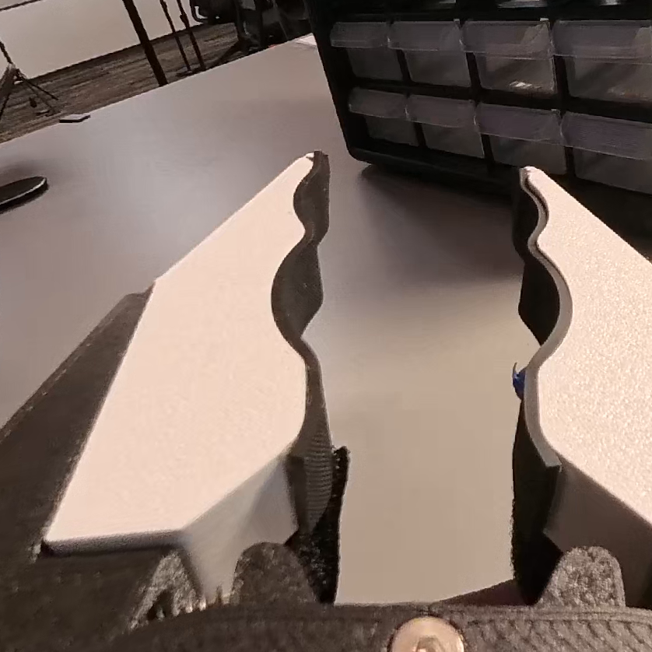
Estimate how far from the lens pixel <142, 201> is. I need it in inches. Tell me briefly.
About 21.0 inches from the camera.
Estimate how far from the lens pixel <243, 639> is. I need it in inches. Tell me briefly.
About 2.3 inches from the camera.
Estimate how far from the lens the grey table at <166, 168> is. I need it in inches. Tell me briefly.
About 23.2 inches from the camera.
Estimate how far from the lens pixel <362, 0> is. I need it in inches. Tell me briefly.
About 15.0 inches from the camera.
